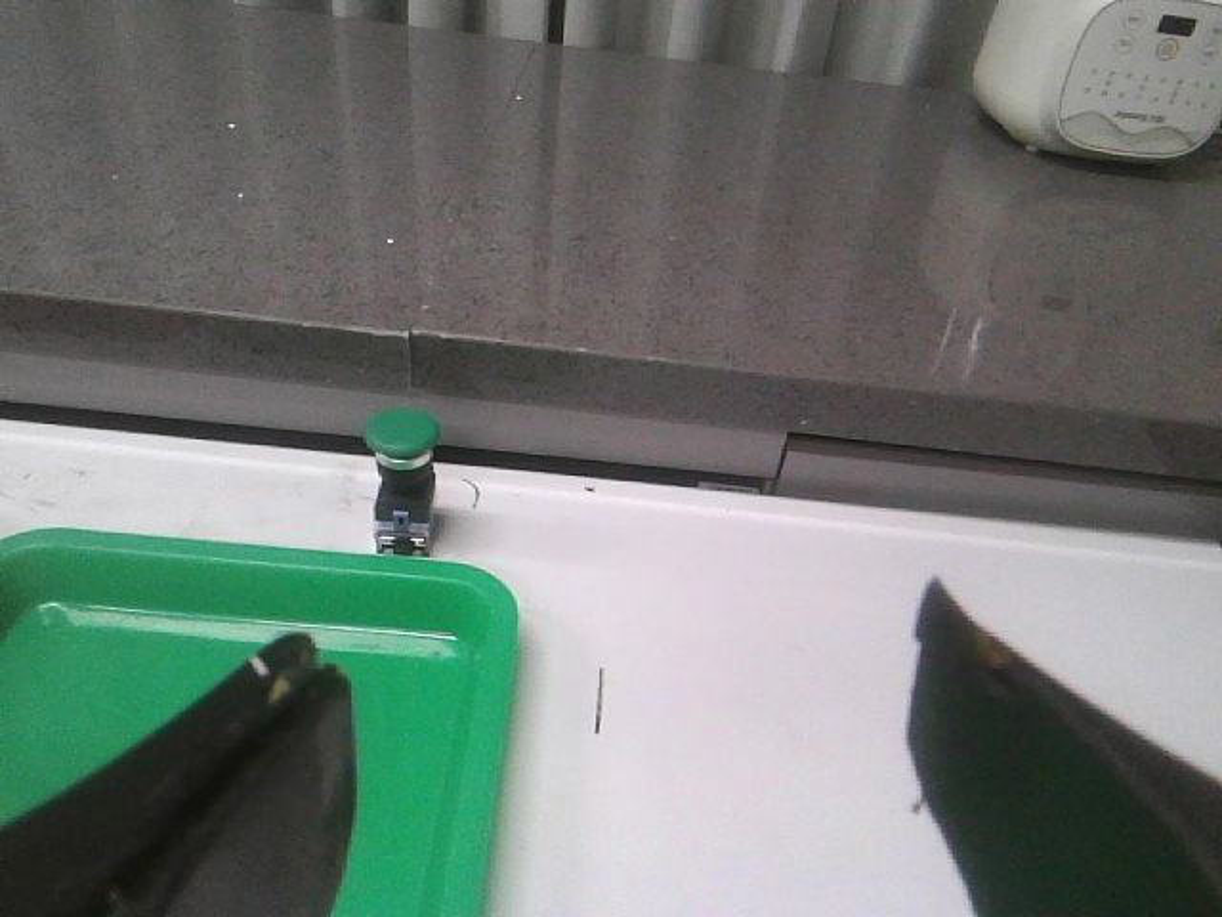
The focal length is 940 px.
Question: The white appliance located at (1083, 77) doesn't move, so does the green button located at (401, 434) have to travel farther from the camera or closer to the camera to get to it?
Answer: farther

Question: Is the green button located at (401, 434) too wide relative to a 0.78 inches gripper opening?
Answer: yes

Question: Which side is the green button located at (401, 434) on compared to the white appliance located at (1083, 77) in the image, right or left?
Answer: left

Question: In screen terms, is the white appliance located at (1083, 77) up or down from the green button located at (401, 434)?
Answer: up

